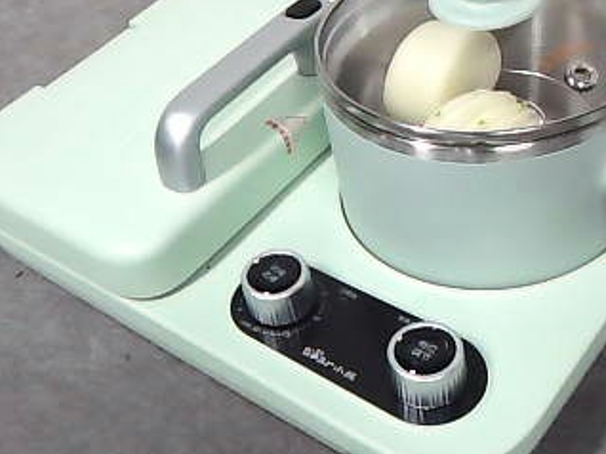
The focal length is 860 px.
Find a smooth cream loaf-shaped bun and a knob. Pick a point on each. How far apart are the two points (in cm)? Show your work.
Smooth cream loaf-shaped bun: at (441, 63), depth ≈ 40.9 cm
Knob: at (279, 288), depth ≈ 39.7 cm
Difference across the image ≈ 13.2 cm
Depth difference = 40.9 − 39.7 = 1.2 cm
Straight-line distance = √(difference across the image² + depth difference²) = √(13.2² + 1.2²) = 13.3 cm
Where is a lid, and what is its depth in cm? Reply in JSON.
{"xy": [584, 50], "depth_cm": 41.0}
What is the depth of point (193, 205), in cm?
42.7
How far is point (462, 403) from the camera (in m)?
0.362
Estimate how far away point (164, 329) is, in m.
0.423
